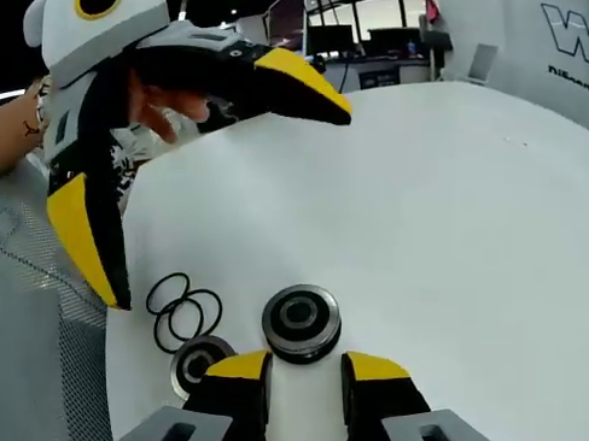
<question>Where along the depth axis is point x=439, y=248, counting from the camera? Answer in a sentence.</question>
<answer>Relative to the camera, point x=439, y=248 sits at a depth of 16.5 centimetres.</answer>
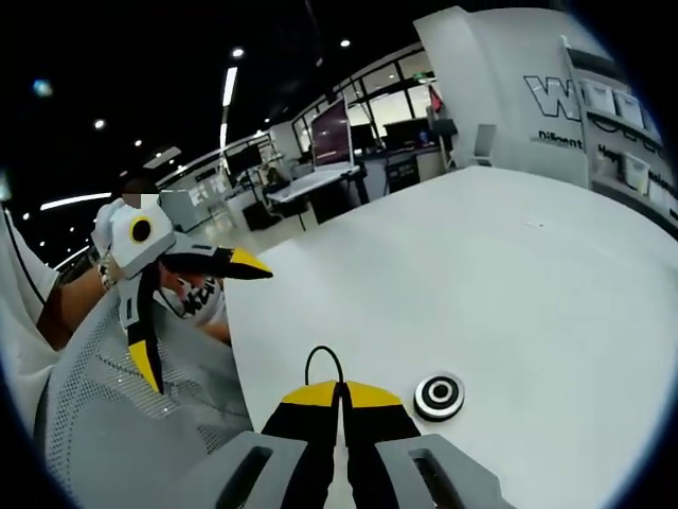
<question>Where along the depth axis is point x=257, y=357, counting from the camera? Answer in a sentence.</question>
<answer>Relative to the camera, point x=257, y=357 sits at a depth of 25.5 centimetres.</answer>
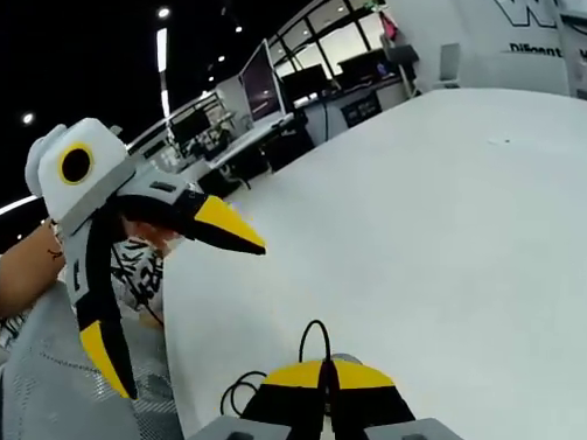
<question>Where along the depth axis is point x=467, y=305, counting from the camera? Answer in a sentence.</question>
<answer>Relative to the camera, point x=467, y=305 sits at a depth of 14.1 centimetres.</answer>
